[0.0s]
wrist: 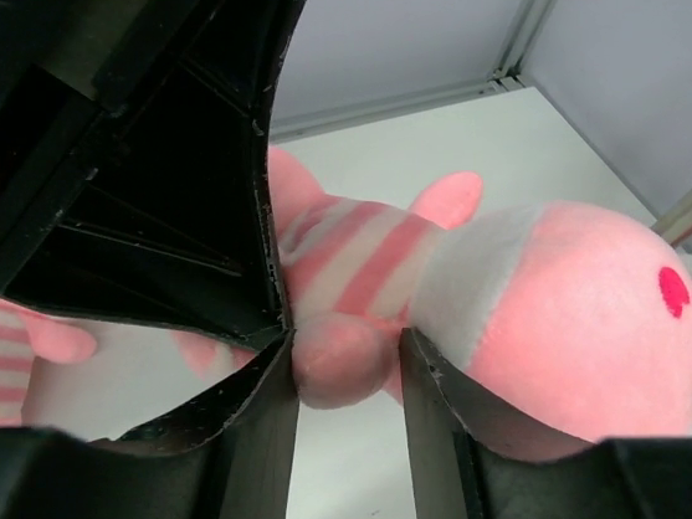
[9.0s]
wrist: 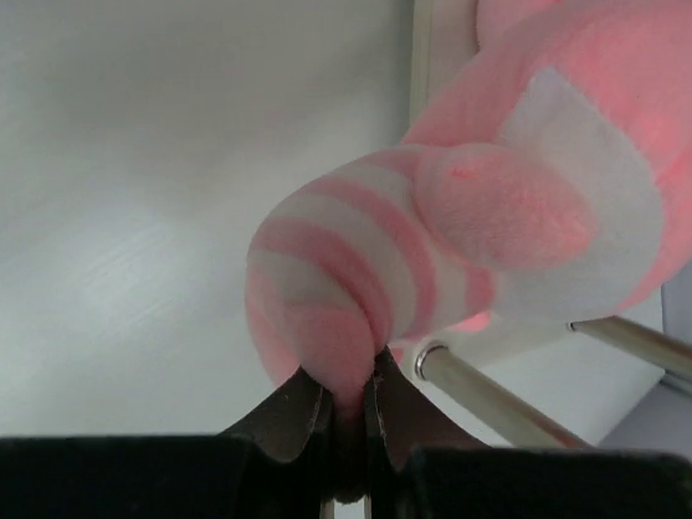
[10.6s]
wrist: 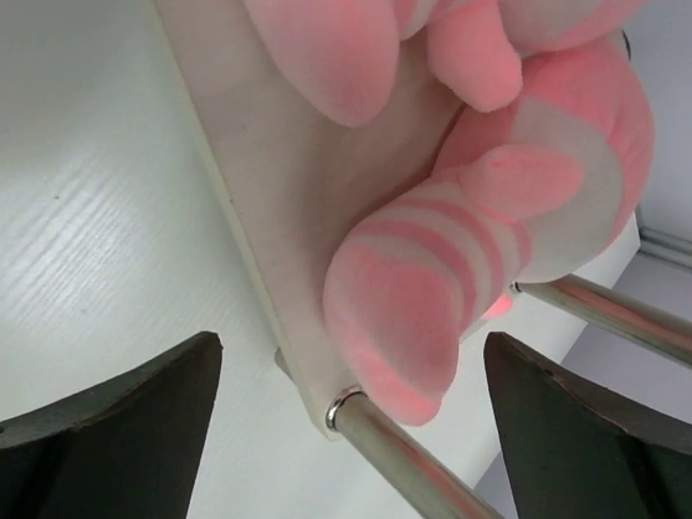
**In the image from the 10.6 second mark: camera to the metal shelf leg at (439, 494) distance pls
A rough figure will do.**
From the lens, the metal shelf leg at (439, 494) is about 22 cm away.

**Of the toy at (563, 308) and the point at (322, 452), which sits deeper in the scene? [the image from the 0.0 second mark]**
Depth comparison of the toy at (563, 308) and the point at (322, 452): the farther is the point at (322, 452).

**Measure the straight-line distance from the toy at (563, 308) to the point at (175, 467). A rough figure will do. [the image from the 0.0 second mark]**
Straight-line distance, the toy at (563, 308) to the point at (175, 467): 9 cm.

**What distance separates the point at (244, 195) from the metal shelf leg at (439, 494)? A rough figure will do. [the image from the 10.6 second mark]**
A straight line from the point at (244, 195) to the metal shelf leg at (439, 494) would be 16 cm long.

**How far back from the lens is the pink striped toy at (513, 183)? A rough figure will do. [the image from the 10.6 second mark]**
The pink striped toy at (513, 183) has a depth from the camera of 18 cm.

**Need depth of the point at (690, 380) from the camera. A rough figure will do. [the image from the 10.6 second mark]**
In camera coordinates, the point at (690, 380) has a depth of 56 cm.

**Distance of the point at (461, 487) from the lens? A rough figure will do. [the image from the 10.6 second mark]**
The photo places the point at (461, 487) at a depth of 22 cm.

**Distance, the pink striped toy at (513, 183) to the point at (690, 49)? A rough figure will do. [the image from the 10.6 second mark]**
Measured in 3D, the distance from the pink striped toy at (513, 183) to the point at (690, 49) is 33 cm.

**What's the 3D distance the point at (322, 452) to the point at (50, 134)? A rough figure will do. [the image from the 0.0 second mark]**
Between the point at (322, 452) and the point at (50, 134), the distance is 31 cm.

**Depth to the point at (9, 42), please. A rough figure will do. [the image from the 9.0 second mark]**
The point at (9, 42) is at a depth of 23 cm.

